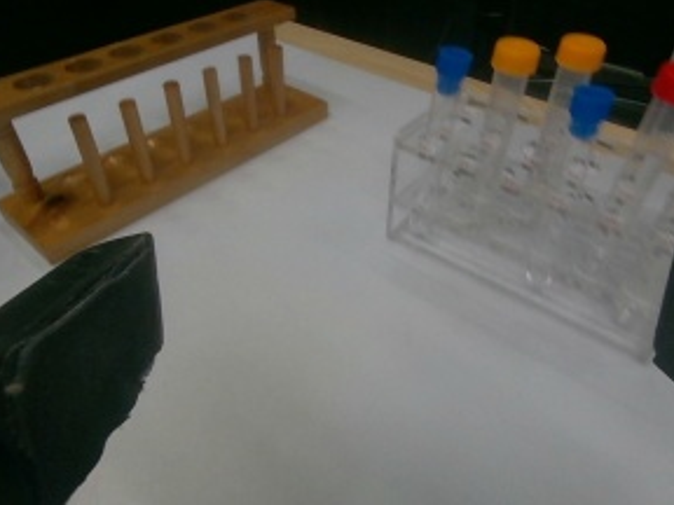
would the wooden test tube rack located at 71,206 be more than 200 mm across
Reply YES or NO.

NO

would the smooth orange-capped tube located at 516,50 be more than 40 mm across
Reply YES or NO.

NO

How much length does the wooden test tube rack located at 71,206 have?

roughly 192 mm

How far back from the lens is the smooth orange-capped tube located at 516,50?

roughly 240 mm

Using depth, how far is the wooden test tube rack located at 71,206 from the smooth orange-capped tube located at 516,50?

roughly 272 mm

